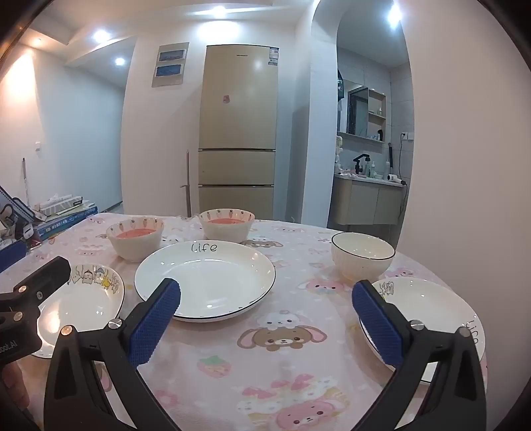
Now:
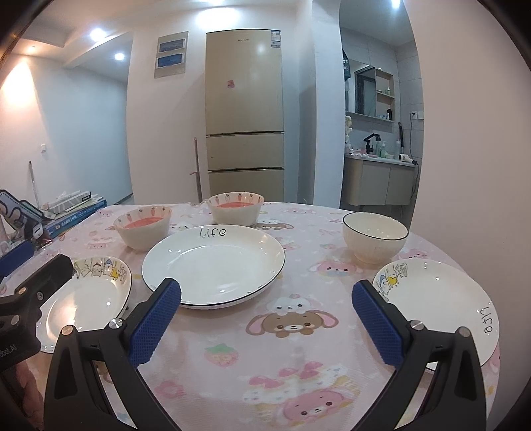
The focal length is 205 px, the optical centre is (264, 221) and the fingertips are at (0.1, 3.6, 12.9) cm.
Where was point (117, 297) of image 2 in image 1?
[109, 306]
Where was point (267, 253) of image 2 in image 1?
[258, 269]
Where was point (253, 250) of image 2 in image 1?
[244, 266]
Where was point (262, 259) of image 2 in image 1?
[253, 275]
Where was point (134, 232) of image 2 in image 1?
[126, 243]
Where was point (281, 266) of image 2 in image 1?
[271, 283]
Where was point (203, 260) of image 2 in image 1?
[195, 273]
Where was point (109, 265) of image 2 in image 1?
[100, 274]
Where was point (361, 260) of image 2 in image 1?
[349, 279]
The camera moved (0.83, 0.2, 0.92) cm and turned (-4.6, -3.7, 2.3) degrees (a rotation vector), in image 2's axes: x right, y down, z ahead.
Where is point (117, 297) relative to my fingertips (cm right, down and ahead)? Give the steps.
In image 1: (109, 306)
Lens distortion: too large to triangulate
Depth by eye: about 20.0 cm
Right of the camera: about -19.0 cm
Down from the camera: about 9.9 cm
Offset = (right, down, depth) - fingertips = (-19.0, 9.9, 20.0) - (0.1, 3.6, 12.9) = (-19.1, 6.3, 7.1) cm
Would the fingertips close on that exact spot? no
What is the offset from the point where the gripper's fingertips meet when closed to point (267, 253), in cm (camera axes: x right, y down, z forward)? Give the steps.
In image 1: (258, 269)
Lens distortion: small
With the camera's turn undone = (258, 269) rotated by (4.6, 3.7, -2.3) degrees = (273, 252)
Parallax in x = 273 - 267 = 6 px, too small to triangulate
Depth by eye: about 29.9 cm
Right of the camera = (x - centre x) * depth / focal length = (267 - 264) * 29.9 / 205 = 0.4 cm
Down from the camera = (y - centre y) * depth / focal length = (253 - 221) * 29.9 / 205 = 4.7 cm
Offset = (right, down, depth) - fingertips = (0.4, 4.7, 29.9) - (0.1, 3.6, 12.9) = (0.3, 1.1, 17.0) cm
Would the fingertips close on that exact spot? no
